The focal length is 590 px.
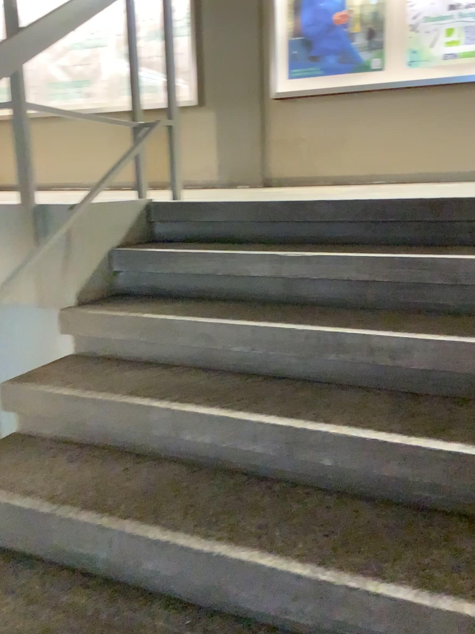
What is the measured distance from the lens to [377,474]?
1335 mm

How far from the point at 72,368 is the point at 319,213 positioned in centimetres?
107

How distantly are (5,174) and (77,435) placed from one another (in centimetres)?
130

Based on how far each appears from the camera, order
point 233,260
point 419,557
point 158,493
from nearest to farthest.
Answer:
point 419,557 < point 158,493 < point 233,260

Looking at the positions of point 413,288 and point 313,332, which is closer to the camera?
point 313,332

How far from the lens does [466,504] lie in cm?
131

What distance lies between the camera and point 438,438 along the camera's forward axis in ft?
4.25

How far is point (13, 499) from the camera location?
141 cm

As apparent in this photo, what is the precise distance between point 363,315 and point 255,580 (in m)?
0.84

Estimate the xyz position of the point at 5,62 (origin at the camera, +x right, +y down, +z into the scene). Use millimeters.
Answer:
(-644, -705, 1622)

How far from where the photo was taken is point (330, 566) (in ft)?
3.73

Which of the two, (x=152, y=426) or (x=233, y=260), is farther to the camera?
(x=233, y=260)

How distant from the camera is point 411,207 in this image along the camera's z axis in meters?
2.13

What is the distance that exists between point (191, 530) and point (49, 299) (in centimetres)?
99

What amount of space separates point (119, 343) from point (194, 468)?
0.53m

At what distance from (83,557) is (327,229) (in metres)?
1.35

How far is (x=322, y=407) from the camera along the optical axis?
149 centimetres

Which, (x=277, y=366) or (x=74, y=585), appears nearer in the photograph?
(x=74, y=585)

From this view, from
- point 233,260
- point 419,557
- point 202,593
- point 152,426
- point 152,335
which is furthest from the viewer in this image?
point 233,260

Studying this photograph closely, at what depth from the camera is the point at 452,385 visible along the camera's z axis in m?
1.53

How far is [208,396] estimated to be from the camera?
1.60m

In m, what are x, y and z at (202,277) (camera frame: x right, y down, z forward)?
(-0.12, -0.14, 2.04)

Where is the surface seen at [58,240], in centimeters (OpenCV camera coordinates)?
(-56, -24, 185)
